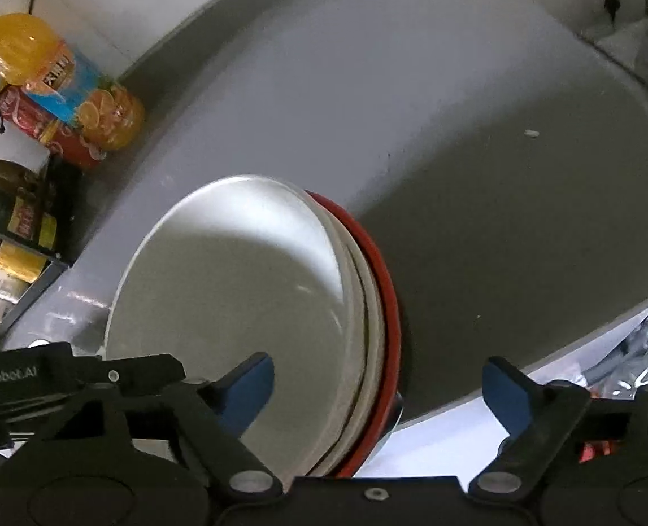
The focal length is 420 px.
distance camera to point column 46, row 118 (cm): 43
distance camera to point column 39, row 222 (cm): 43
distance camera to point column 543, row 319 (cm): 19
distance camera to point column 181, row 342 (cm): 20
